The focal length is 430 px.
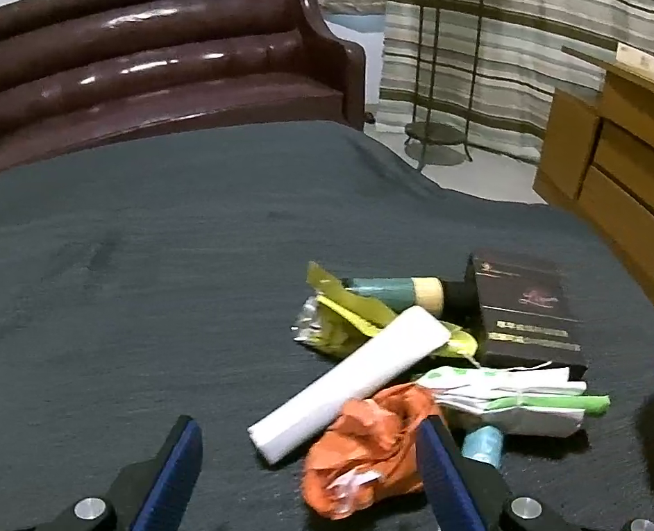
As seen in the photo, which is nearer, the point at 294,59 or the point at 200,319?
the point at 200,319

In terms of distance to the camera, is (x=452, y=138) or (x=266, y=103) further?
(x=452, y=138)

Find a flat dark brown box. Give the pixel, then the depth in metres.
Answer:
[526, 314], 0.200 metres

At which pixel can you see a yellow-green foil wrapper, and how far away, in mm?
[353,321], 190 mm

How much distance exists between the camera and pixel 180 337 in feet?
0.688

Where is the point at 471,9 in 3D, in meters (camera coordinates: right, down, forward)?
(0.656, -1.192, 1.633)

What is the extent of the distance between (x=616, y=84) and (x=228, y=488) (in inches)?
59.04

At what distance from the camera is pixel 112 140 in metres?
1.349

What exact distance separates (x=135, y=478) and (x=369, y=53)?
2.368 meters

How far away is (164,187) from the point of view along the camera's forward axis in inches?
14.82

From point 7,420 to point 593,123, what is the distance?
5.431ft

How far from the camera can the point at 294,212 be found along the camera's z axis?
0.308 meters

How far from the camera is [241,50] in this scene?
5.890 feet

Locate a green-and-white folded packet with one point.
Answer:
(512,397)

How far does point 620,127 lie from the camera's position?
3.687ft

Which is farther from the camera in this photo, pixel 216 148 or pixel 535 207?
pixel 216 148

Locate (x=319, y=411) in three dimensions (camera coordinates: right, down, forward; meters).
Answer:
(-0.003, 0.057, 0.162)

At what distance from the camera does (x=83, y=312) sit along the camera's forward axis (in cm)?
22.2

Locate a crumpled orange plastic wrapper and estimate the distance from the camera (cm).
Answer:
[366,453], 13.5 cm

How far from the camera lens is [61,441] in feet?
0.507

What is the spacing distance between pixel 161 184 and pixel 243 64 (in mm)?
1682

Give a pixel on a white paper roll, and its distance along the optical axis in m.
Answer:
(353, 383), 0.168 m
